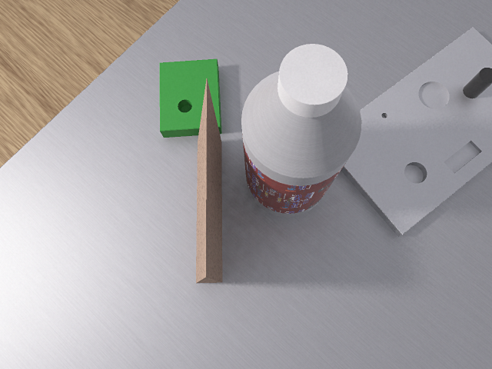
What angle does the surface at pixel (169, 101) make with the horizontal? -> Approximately 0°.
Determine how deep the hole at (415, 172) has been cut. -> Approximately 8 millimetres.
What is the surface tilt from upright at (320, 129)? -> Approximately 32°.
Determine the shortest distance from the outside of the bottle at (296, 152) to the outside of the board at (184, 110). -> Approximately 34 millimetres.
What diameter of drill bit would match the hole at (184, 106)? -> Approximately 12 millimetres.
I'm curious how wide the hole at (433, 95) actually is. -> Approximately 26 millimetres.
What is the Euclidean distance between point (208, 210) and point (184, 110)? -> Approximately 144 millimetres.
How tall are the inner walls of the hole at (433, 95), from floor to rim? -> Approximately 3 millimetres.
